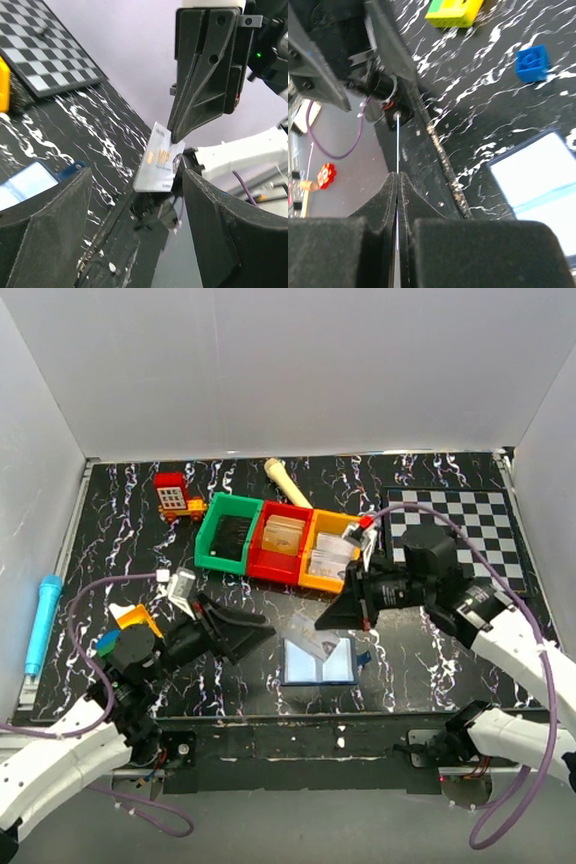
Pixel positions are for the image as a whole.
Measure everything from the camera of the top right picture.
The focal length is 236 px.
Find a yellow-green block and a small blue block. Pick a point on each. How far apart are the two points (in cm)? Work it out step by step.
Yellow-green block: pixel (454, 10), depth: about 42.8 cm
Small blue block: pixel (532, 62), depth: about 30.9 cm
Difference across the image: about 15.6 cm
Depth difference = 42.8 - 30.9 = 11.9 cm
Distance = sqrt(difference across the image^2 + depth difference^2) = sqrt(15.6^2 + 11.9^2) = 19.6 cm
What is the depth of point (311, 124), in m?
0.809
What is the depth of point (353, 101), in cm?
65.9
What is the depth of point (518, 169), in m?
0.323
